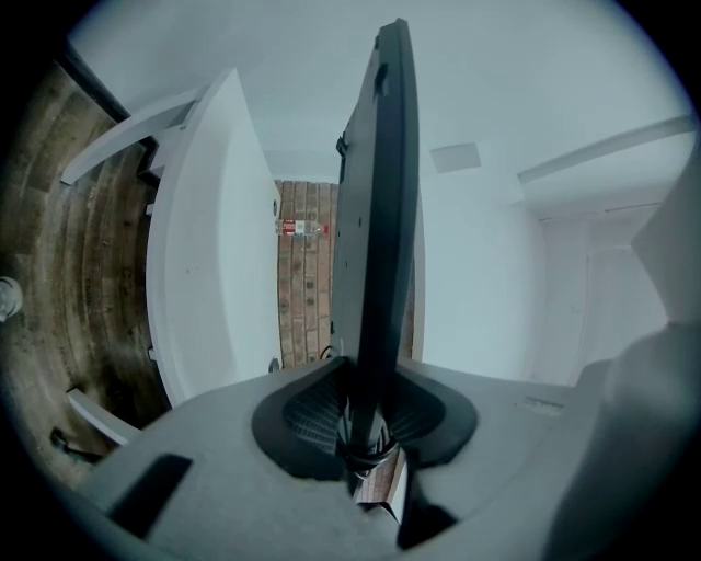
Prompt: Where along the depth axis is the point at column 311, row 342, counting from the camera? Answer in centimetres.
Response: The distance from the camera to the point at column 311, row 342 comes out to 78.1 centimetres.

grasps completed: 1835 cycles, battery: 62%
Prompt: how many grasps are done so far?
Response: 1835 cycles

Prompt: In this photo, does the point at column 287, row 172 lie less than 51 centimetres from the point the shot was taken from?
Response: Nope

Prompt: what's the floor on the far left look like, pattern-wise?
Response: dark wood-grain planks

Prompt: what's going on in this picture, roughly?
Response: A fisheye wrist-camera view of a room, with a dark upright panel close to the gripper, white furniture beside it and a labelled bottle on a brick-patterned surface.

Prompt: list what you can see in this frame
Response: A clear bottle with a red and white label, a white table-like piece with legs, a dark flat panel seen edge-on, pale walls and a wood-look floor.

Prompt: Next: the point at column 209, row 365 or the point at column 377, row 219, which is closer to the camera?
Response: From the camera's viewpoint, the closer of the point at column 209, row 365 and the point at column 377, row 219 is the point at column 377, row 219.

